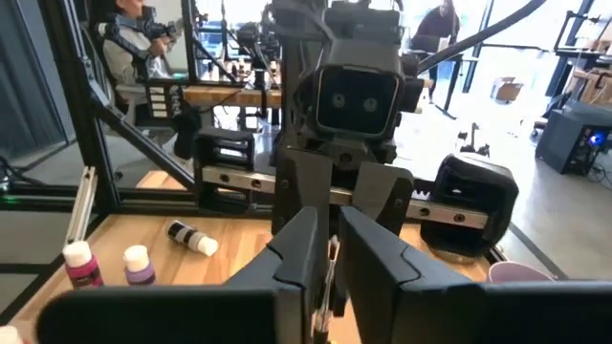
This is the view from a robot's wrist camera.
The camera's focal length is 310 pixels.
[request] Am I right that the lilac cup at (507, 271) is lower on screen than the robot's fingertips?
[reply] Yes.
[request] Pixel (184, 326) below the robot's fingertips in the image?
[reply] Yes.
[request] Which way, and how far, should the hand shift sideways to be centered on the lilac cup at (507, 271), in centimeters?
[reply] 23.3 centimeters right.
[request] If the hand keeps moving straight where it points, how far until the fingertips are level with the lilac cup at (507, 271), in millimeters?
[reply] Approx. 207 millimeters.
